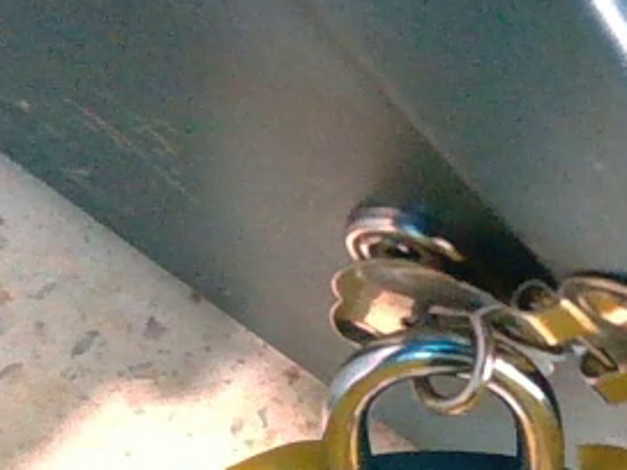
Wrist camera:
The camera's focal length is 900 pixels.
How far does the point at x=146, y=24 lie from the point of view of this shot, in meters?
0.065 m

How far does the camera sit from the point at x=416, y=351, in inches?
3.1 in

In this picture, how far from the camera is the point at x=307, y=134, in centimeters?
6.9 cm

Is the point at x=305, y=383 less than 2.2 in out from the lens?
no

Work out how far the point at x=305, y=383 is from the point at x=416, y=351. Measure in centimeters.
5.7 cm

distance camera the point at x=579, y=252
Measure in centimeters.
6.5 cm

